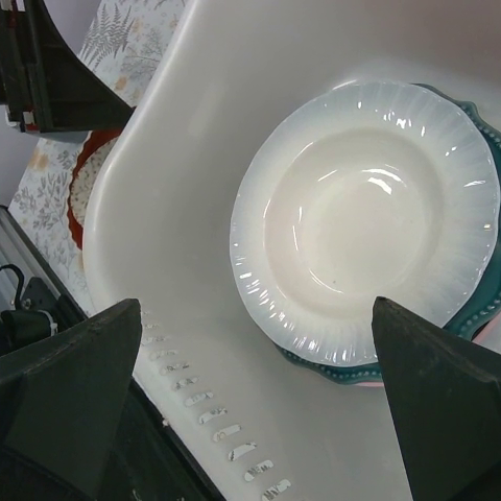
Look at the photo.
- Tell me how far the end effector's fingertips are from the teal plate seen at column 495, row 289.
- Around 14.7 centimeters
